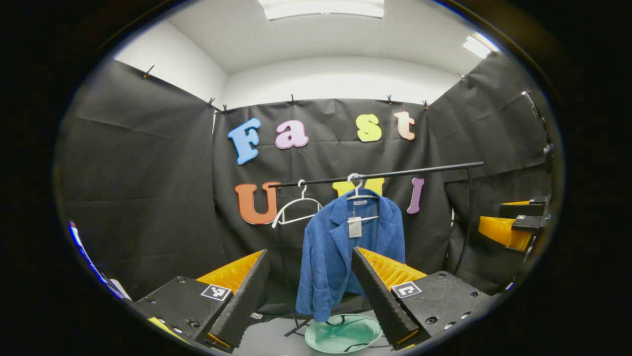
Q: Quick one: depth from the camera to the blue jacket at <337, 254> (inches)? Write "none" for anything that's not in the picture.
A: 19.6 inches
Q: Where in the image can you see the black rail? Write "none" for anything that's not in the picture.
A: <394, 173>
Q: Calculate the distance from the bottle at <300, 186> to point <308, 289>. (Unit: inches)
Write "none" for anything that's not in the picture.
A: none
